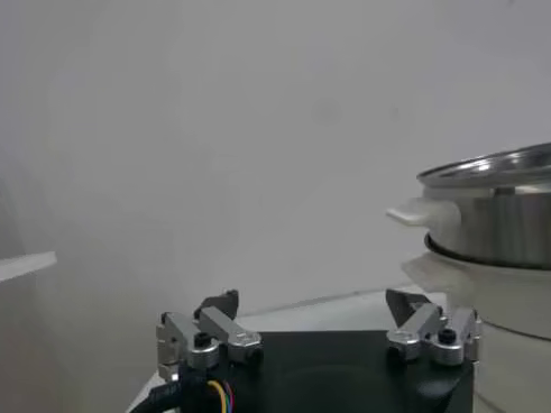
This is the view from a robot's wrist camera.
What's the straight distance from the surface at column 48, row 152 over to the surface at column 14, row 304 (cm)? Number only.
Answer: 32.2
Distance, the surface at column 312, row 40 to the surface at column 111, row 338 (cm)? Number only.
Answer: 69.2
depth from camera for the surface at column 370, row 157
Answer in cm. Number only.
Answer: 66.4
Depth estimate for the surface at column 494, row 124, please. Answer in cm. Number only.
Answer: 63.8
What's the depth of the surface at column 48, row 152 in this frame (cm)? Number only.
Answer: 71.5
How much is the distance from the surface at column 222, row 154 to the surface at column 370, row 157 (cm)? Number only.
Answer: 27.1
